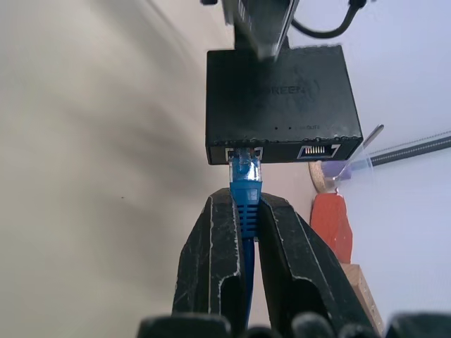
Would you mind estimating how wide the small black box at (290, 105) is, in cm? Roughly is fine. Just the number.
6
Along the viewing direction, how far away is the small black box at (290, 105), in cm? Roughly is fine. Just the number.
11
